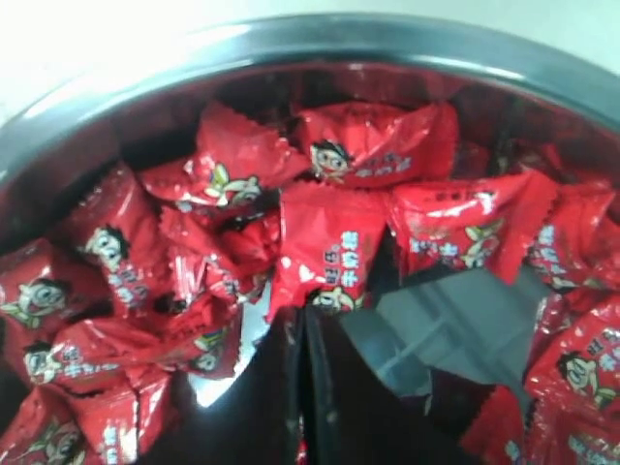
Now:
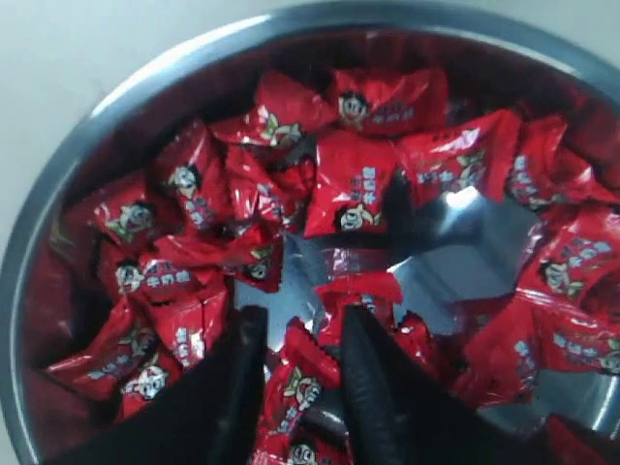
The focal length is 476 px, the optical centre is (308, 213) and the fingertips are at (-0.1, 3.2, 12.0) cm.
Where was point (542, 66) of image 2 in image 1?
[587, 118]
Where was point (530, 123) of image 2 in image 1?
[565, 187]
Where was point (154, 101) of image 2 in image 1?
[64, 143]
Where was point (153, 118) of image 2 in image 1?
[64, 164]
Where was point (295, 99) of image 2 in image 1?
[251, 146]
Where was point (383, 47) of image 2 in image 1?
[373, 80]
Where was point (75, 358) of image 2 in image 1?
out of view
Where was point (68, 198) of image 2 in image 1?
out of view
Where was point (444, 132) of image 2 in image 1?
[450, 190]
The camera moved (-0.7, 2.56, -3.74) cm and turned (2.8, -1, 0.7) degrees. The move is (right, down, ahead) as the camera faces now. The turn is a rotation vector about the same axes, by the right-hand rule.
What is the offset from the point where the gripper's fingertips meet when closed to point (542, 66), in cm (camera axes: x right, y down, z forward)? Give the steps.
Match in image 1: (587, 118)
Lens distortion: small
Without the rotation = (587, 118) rotated by (-2.8, 1, -0.7) degrees = (595, 138)
Shift in y = 138 − 66 = 72 px
Pixels from centre = 138 − 213 = -75 px
Depth = (focal length × move down − pixels from centre × move ahead) / shift = (476 × 2.56 − (-75) × (-3.74)) / 72 = (1218.56 − 280.5) / 72 = 938.06 / 72 = 13.0 cm
Right of the camera = (x − centre x) × depth / focal length = (542 − 308) × 13.0 / 476 = 6.4 cm
Down from the camera = (y − centre y) × depth / focal length = (66 − 213) × 13.0 / 476 = -4.0 cm
Offset = (right, down, depth) − fingertips = (6.4, -4.0, 13.0) − (-0.1, 3.2, 12.0) = (6.5, -7.2, 1.0) cm
Between the fingers? no
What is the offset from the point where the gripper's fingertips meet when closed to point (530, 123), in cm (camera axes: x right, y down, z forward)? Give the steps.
Match in image 1: (565, 187)
Lens distortion: small
Without the rotation = (565, 187) rotated by (-2.8, 1, -0.7) degrees = (575, 207)
Shift in y = 207 − 123 = 84 px
Pixels from centre = 207 − 213 = -6 px
Depth = (focal length × move down − pixels from centre × move ahead) / shift = (476 × 2.56 − (-6) × (-3.74)) / 84 = (1218.56 − 22.44) / 84 = 1196.12 / 84 = 14.2 cm
Right of the camera = (x − centre x) × depth / focal length = (530 − 308) × 14.2 / 476 = 6.6 cm
Down from the camera = (y − centre y) × depth / focal length = (123 − 213) × 14.2 / 476 = -2.7 cm
Offset = (right, down, depth) − fingertips = (6.6, -2.7, 14.2) − (-0.1, 3.2, 12.0) = (6.7, -5.9, 2.2) cm
Between the fingers? no
